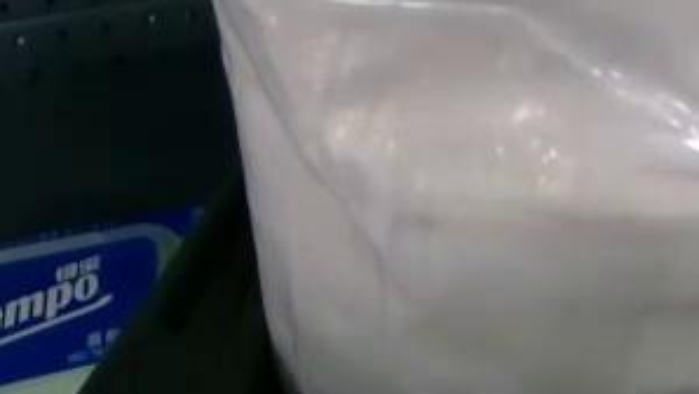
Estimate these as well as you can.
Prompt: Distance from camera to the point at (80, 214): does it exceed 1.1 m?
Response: no

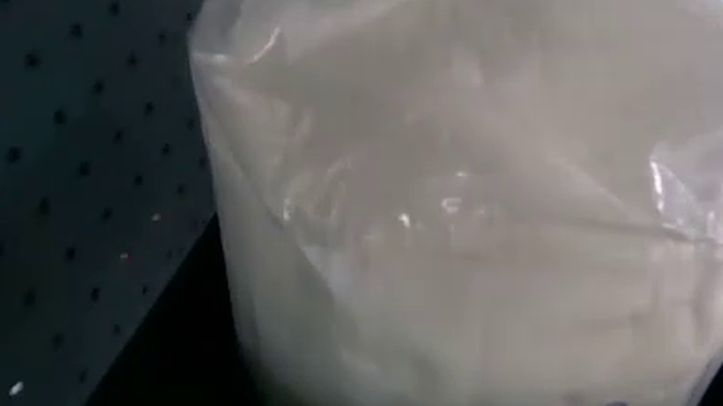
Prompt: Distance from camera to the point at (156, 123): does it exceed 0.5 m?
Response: no

